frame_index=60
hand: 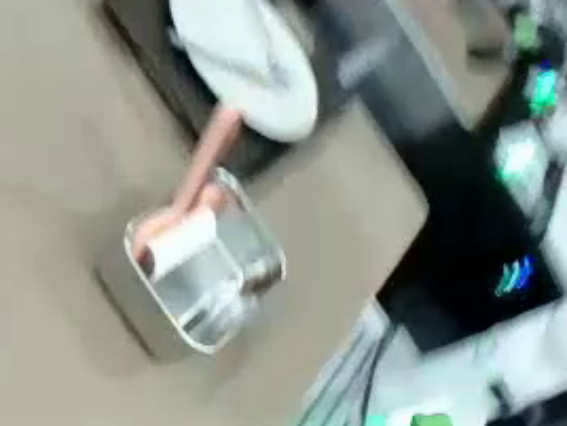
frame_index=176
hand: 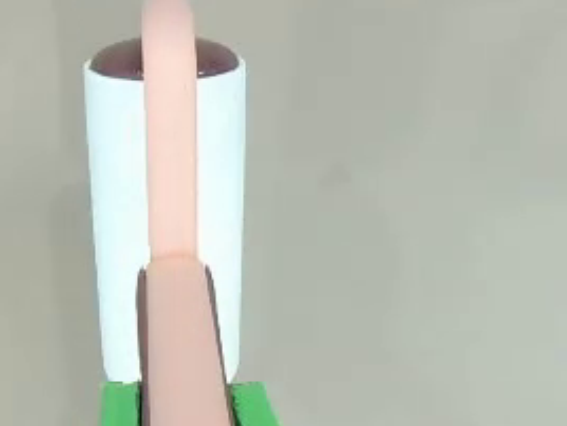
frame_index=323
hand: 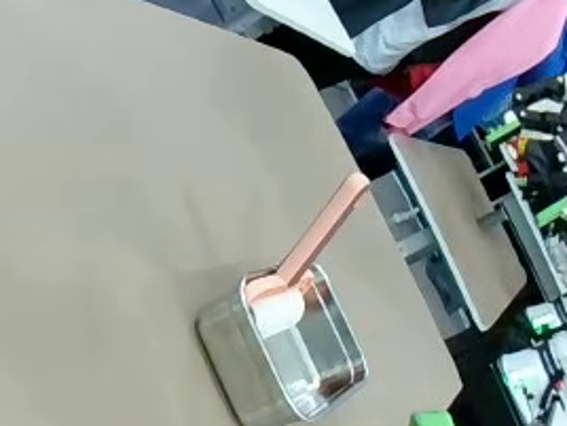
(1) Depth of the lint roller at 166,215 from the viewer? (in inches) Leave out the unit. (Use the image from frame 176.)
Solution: 6.8
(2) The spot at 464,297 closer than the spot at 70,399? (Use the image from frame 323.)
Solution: Nope
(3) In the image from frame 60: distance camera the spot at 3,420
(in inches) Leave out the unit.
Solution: 20.0
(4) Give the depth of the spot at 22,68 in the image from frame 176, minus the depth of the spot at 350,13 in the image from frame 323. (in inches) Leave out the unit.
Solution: -68.0
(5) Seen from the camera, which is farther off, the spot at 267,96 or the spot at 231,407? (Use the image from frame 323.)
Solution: spot at 267,96
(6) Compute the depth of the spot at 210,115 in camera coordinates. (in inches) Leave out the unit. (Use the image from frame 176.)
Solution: 7.5
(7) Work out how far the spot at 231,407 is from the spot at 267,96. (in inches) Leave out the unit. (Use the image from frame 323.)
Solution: 21.0
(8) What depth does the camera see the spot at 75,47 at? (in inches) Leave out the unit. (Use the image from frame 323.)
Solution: 26.0
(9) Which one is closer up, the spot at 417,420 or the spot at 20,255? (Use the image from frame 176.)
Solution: spot at 20,255
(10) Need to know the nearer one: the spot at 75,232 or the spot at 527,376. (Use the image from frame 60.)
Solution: spot at 75,232
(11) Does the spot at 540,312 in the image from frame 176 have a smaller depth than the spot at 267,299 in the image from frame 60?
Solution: Yep
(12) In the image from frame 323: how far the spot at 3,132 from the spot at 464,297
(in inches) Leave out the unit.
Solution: 65.1
